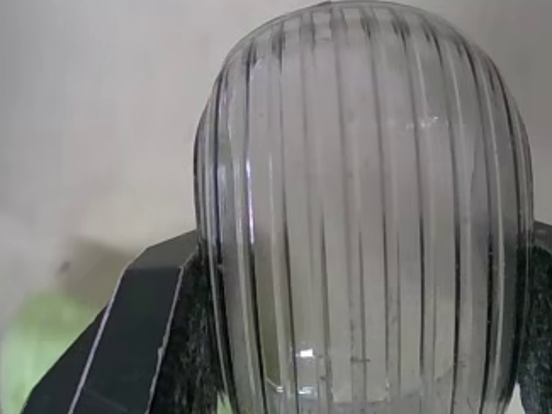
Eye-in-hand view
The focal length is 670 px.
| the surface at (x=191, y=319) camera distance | 3.2 inches |
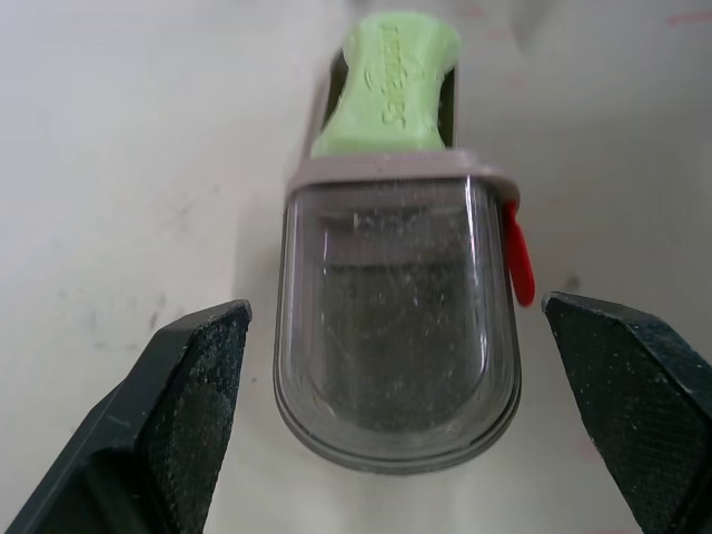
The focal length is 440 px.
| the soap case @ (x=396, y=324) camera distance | 4.4 inches |
